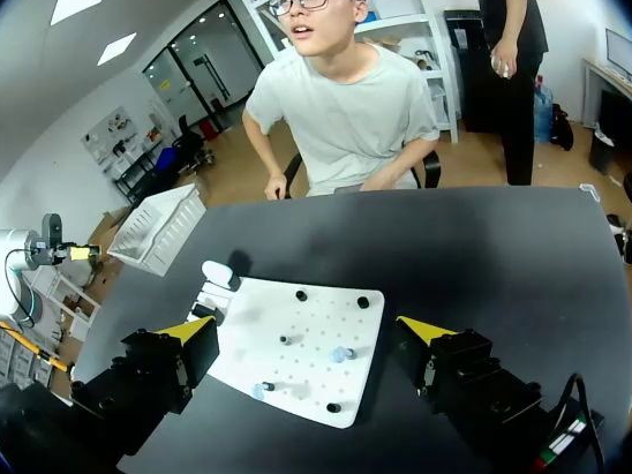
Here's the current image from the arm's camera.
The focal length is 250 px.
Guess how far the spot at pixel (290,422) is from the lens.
20.7 centimeters

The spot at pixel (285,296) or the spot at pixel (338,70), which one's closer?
the spot at pixel (285,296)

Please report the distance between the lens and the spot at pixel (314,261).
34.8 centimeters

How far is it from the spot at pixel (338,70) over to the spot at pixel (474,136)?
176.9 centimeters

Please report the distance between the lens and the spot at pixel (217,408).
23.9 centimeters

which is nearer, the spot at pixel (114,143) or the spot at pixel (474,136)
the spot at pixel (474,136)

